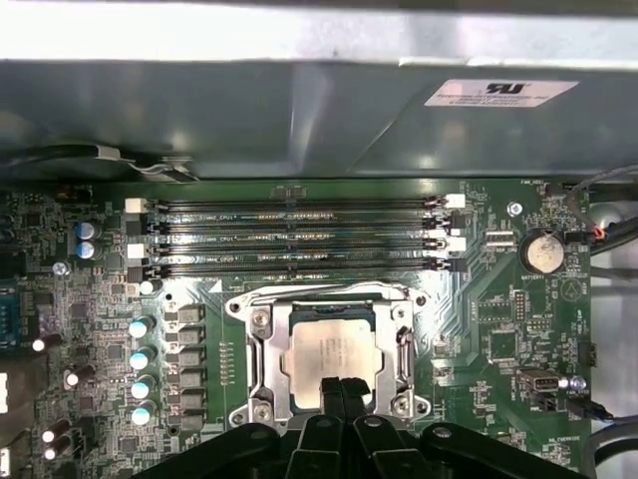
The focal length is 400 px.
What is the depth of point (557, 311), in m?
0.211
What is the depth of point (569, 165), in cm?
18.5
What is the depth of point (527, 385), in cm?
20.9
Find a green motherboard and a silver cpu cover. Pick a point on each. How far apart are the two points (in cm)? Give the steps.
Green motherboard: pixel (110, 254), depth: about 19.0 cm
Silver cpu cover: pixel (309, 333), depth: about 19.1 cm
Difference in the image plane: about 10.3 cm
Depth difference = 19.1 - 19.0 = 0.1 cm
Total distance = sqrt(difference in the image plane^2 + depth difference^2) = sqrt(10.3^2 + 0.1^2) = 10.3 cm
